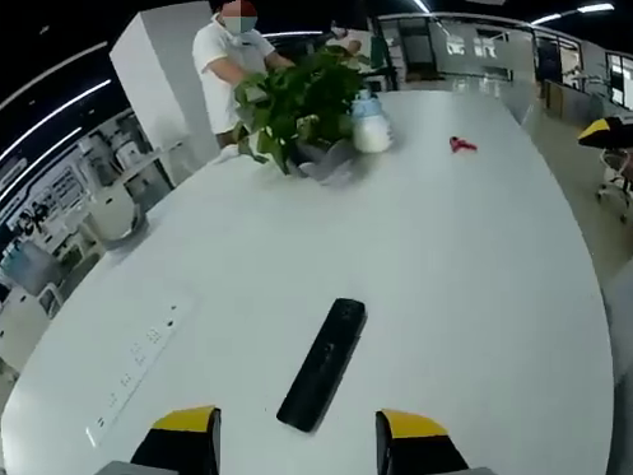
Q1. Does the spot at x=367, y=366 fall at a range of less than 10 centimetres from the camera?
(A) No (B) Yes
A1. A

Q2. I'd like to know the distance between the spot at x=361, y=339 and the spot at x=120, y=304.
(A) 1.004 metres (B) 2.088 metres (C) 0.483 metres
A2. C

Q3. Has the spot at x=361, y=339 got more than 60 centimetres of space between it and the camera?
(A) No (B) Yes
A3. A

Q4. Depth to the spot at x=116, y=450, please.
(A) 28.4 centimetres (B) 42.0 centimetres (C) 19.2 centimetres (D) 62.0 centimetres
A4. C

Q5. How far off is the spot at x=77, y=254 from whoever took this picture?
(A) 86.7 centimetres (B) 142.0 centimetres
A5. B

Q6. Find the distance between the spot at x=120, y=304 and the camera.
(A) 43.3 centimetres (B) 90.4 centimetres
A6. A

